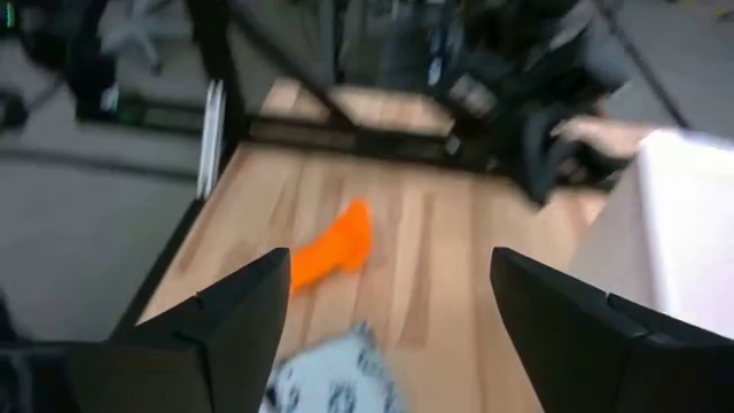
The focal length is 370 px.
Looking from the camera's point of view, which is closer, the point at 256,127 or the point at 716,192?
the point at 716,192

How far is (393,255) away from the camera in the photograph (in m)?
0.482

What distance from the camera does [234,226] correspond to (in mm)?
501

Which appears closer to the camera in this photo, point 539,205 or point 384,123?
point 539,205

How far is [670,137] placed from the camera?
310 millimetres

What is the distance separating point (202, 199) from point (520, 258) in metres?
0.515

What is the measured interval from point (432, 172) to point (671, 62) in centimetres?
250.7

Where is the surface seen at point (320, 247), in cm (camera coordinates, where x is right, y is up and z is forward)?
(-5.5, -4.8, 44.6)

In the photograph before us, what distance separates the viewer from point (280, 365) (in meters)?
0.343

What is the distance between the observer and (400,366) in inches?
15.41

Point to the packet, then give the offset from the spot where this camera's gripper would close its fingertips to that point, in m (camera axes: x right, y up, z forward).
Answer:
(333, 384), offset (-0.041, -0.144, 0.229)

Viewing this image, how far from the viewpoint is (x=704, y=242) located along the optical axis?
1.120 feet

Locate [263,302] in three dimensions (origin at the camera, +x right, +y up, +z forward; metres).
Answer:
(-0.023, -0.021, 0.082)

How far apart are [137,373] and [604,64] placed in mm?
355

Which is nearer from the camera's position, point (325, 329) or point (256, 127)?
point (325, 329)

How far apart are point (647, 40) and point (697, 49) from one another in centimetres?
29.2

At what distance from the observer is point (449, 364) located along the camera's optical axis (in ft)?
1.295

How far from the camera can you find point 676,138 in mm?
310
